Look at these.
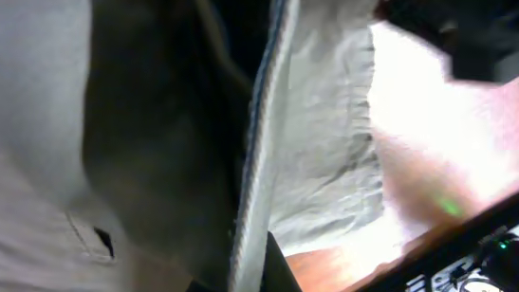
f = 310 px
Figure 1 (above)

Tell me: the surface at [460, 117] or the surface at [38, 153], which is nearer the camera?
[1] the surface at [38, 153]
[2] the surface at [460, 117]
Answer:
[1]
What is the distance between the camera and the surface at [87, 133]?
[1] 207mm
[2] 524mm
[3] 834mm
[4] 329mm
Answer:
[1]
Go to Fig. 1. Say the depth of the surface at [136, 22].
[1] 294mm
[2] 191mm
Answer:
[2]
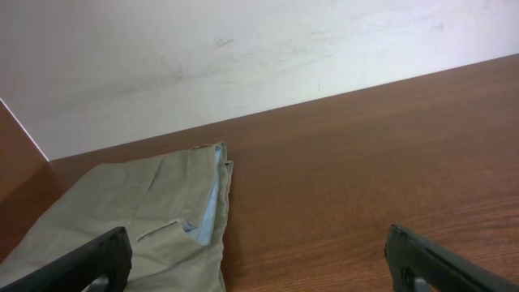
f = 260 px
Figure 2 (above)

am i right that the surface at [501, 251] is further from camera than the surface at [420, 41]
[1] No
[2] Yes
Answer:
[1]
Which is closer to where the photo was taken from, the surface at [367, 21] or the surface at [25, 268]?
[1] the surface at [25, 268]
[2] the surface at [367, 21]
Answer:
[1]
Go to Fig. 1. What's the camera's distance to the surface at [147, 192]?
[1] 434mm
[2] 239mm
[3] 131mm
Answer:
[2]
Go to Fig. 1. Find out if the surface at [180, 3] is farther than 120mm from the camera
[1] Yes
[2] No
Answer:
[1]
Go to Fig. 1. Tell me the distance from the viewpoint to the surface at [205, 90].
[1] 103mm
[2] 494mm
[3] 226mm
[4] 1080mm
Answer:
[3]
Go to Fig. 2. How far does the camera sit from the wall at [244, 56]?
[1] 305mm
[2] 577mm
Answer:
[2]
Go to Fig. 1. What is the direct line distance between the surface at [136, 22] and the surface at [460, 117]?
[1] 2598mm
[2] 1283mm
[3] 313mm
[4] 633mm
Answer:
[3]
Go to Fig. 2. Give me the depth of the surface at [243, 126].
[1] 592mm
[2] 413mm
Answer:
[1]
